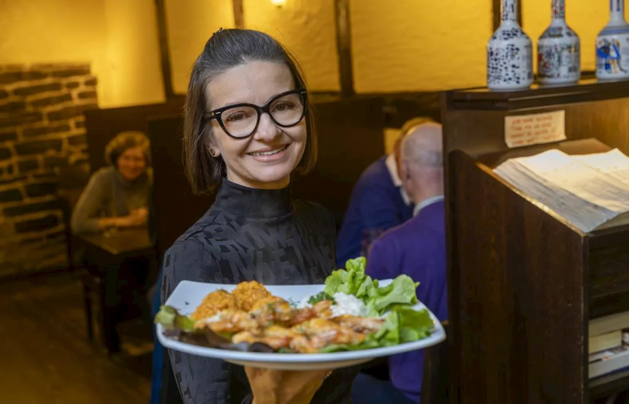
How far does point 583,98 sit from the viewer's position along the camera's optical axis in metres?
2.05

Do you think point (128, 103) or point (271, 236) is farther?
point (128, 103)

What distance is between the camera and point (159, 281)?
2107 mm

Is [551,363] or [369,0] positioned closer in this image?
[551,363]

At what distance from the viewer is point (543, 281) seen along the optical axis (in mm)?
1965

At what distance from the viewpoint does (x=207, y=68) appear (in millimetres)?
1233

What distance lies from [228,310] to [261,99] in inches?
13.8

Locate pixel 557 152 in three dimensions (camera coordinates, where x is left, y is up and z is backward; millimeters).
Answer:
(-696, 142, -2143)

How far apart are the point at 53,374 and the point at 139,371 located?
0.54m

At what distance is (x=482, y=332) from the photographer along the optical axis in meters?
2.21

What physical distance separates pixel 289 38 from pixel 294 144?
12.4 ft

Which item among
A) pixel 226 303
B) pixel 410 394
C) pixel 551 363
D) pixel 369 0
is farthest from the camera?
pixel 369 0

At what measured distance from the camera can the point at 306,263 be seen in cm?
133

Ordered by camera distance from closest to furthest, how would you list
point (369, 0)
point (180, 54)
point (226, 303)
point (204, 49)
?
point (226, 303)
point (204, 49)
point (369, 0)
point (180, 54)

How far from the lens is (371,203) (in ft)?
10.9

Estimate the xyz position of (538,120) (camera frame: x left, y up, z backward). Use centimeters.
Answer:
(-69, 25, -229)

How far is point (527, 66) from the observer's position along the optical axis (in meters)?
2.02

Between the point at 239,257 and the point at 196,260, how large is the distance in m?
0.08

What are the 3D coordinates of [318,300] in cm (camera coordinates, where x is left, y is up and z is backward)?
(-1, -15, -117)

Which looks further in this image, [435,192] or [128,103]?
[128,103]

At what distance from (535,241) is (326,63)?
298 centimetres

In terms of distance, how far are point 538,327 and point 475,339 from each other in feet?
0.93

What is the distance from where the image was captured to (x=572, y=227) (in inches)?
72.8
